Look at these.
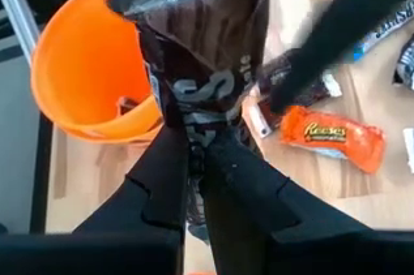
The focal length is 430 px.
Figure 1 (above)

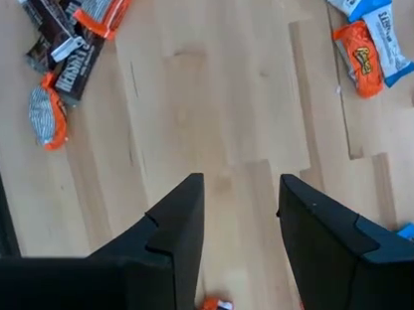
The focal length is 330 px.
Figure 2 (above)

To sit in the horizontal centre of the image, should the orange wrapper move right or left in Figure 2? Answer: left
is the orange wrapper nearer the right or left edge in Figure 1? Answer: right
